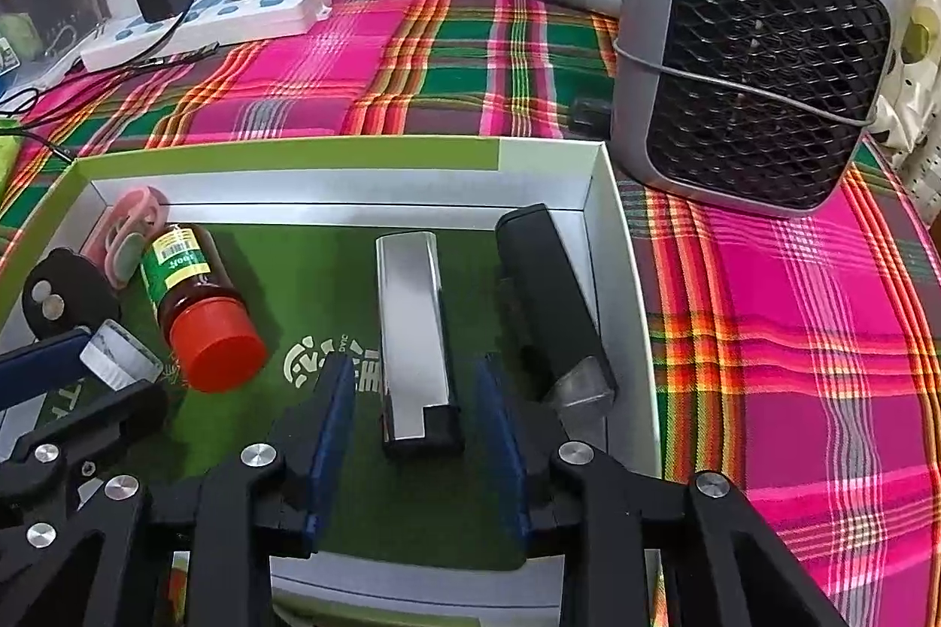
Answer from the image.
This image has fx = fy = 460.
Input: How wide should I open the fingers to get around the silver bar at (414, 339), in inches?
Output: about 0.7in
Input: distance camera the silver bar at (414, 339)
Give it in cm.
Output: about 13.7cm
